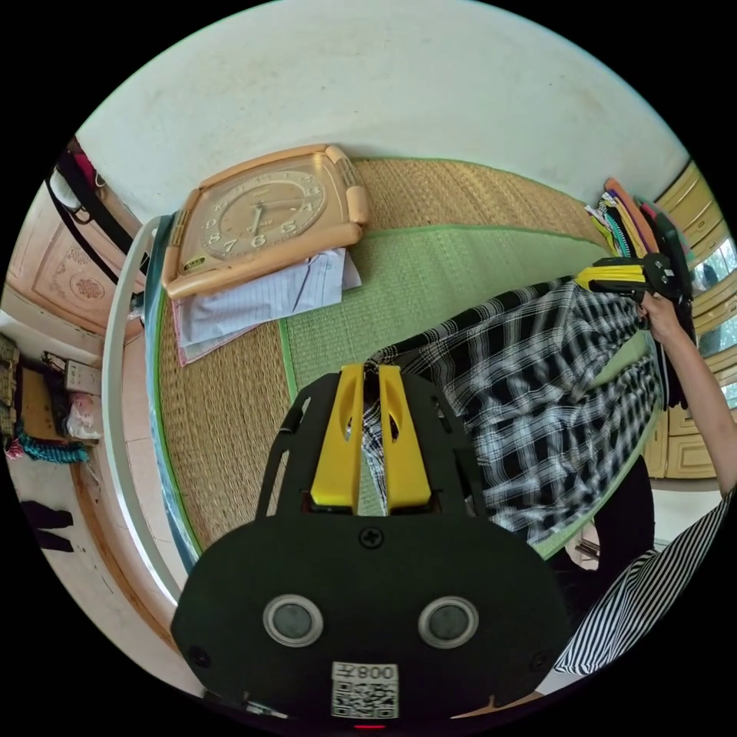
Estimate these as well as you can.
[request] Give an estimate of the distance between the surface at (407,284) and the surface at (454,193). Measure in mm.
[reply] 297
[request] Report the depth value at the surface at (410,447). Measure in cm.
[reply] 7.7
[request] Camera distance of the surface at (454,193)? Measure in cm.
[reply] 35.4
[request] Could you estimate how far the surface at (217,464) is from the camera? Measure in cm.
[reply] 24.8
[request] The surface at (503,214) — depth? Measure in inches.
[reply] 14.1
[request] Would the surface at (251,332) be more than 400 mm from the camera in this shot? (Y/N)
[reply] N
